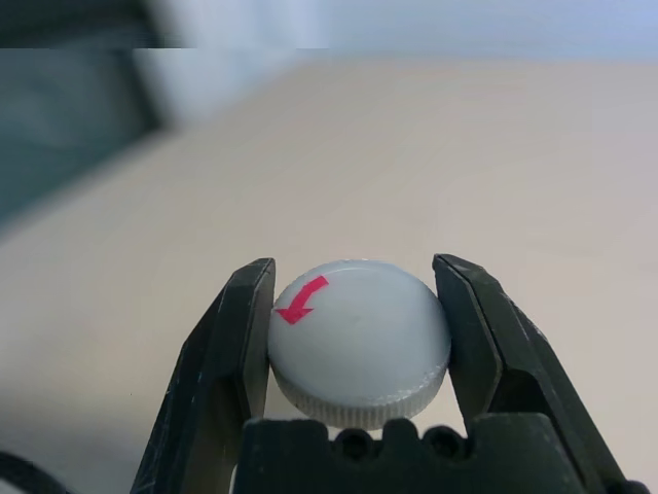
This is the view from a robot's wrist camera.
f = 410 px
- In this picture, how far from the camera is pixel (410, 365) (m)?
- 0.098 m
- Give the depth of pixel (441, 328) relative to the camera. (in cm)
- 10.7 cm
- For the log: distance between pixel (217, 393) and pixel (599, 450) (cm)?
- 6.7 cm
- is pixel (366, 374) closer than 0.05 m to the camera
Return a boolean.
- false
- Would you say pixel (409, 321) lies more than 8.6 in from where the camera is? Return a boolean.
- false
